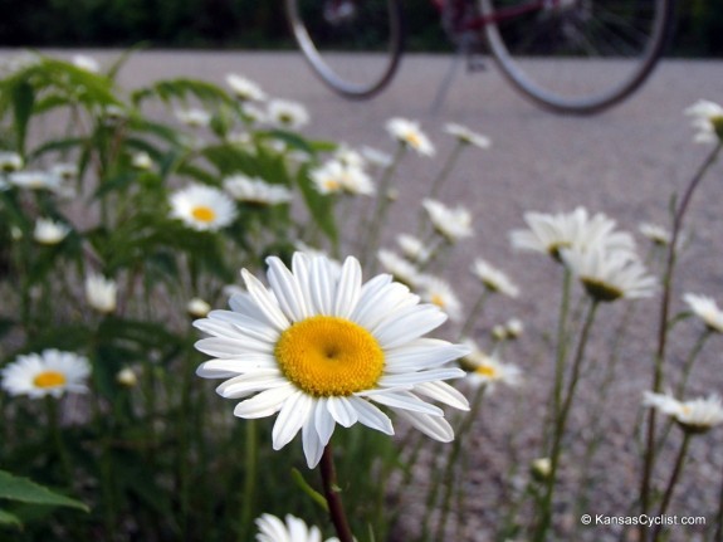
Q: What distance is there between the daisy at (331, 353) and the white petal at (264, 403)?
A: 1.9 cm
Q: What depth does the camera see the daisy at (331, 353) at?
A: 26.2 cm
Q: please estimate depth for the white petal at (264, 403)
A: 24.9 cm
Q: Tell me the distance from the viewpoint to the yellow pollen disc at (330, 356).
A: 26.1 cm
Q: How far apart are the yellow pollen disc at (330, 356) and the point at (333, 404) in real space, point to point?
A: 1.2 cm
